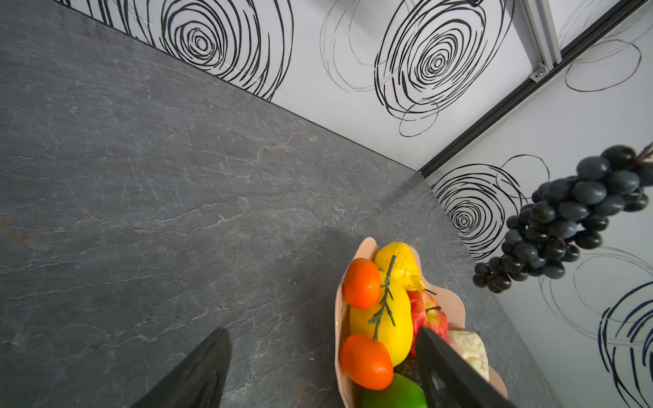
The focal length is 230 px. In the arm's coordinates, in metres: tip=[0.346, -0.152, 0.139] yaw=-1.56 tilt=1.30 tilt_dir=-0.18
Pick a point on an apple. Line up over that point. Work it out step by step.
Apple: at (427, 313)
Going straight down, the gripper lands at: (220, 389)
Gap right in the picture ~ 0.182 m
Gap up in the picture ~ 0.067 m
Picture right, in the arm's axes = (cos(yaw), sin(yaw)) = (cos(-1.56), sin(-1.56)) = (0.011, -1.000)
Picture up, in the arm's axes = (-sin(yaw), cos(yaw)) = (1.000, 0.011)
Move = gap right * picture right + gap up * picture up = 0.182 * (0.011, -1.000) + 0.067 * (1.000, 0.011) = (0.069, -0.181) m
New position = tip + move = (0.346, -0.152) + (0.069, -0.181) = (0.415, -0.333) m
Length of the move = sqrt(0.069**2 + (-0.181)**2) = 0.194 m
Lined up before the move (within 0.02 m)? 0.194 >= 0.02, so no
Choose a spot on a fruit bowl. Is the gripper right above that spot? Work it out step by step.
Fruit bowl: at (450, 302)
Going straight down, the gripper lands at: (220, 389)
Gap right in the picture ~ 0.244 m
Gap up in the picture ~ 0.094 m
Picture right, in the arm's axes = (cos(yaw), sin(yaw)) = (cos(-1.56), sin(-1.56)) = (0.011, -1.000)
Picture up, in the arm's axes = (-sin(yaw), cos(yaw)) = (1.000, 0.011)
Move = gap right * picture right + gap up * picture up = 0.244 * (0.011, -1.000) + 0.094 * (1.000, 0.011) = (0.097, -0.243) m
New position = tip + move = (0.346, -0.152) + (0.097, -0.243) = (0.443, -0.395) m
Length of the move = sqrt(0.097**2 + (-0.243)**2) = 0.262 m
Lined up (within 0.02 m)? 0.262 >= 0.02, so no
